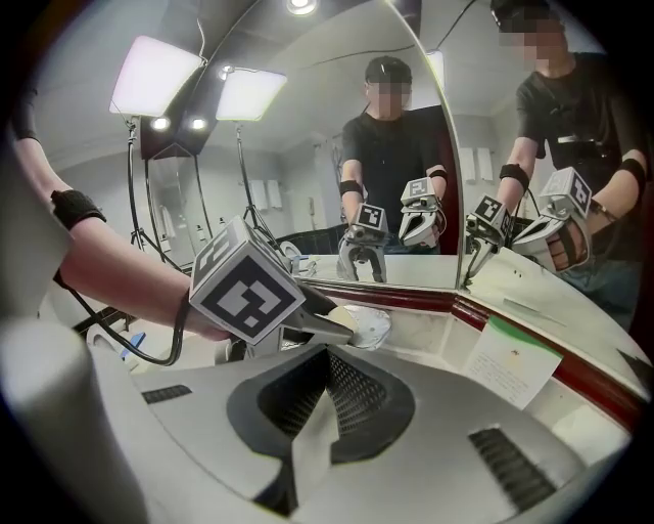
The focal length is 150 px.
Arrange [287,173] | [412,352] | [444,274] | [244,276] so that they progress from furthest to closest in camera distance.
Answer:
1. [287,173]
2. [444,274]
3. [412,352]
4. [244,276]

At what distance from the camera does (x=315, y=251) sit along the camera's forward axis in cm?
218.5

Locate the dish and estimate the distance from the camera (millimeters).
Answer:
[373,325], 230 millimeters

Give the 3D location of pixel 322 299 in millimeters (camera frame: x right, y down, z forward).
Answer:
(-11, 55, 241)

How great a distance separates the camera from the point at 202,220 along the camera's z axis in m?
1.243

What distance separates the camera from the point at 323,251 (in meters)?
2.140

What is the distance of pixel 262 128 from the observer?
1.355 meters

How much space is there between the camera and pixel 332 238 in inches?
83.02

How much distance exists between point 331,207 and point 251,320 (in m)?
2.119

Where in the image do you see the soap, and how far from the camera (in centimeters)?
[342, 319], 22.2 centimeters

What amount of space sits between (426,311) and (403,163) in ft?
2.318

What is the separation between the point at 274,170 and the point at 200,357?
2172 millimetres

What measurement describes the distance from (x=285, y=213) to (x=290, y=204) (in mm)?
158

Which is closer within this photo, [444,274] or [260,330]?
[260,330]

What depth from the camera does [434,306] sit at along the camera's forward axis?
0.199 m

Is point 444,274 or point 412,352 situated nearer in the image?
point 412,352

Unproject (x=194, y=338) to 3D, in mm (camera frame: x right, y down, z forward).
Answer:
(-443, 242, 379)

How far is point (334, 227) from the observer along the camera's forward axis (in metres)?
2.138

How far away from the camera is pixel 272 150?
1751mm
